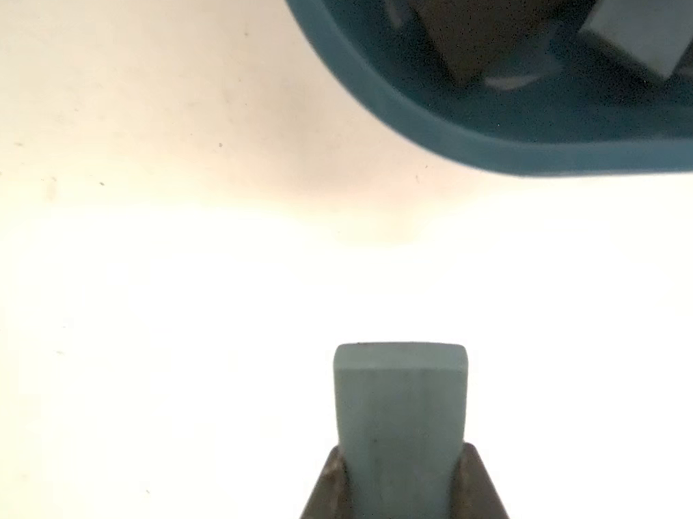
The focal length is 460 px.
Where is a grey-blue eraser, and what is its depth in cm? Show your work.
Position in the image: (401, 382)
Edges: (344, 462), (456, 462)
Size in pixels = 456 − 344 = 112 px
True size ≈ 2.1 cm
Depth = focal length × true size ÷ size in pixels = 460 × 2.1 ÷ 112 = 8.6 cm
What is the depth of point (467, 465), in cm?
8.6
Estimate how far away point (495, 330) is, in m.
0.158
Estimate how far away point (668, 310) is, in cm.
15.5
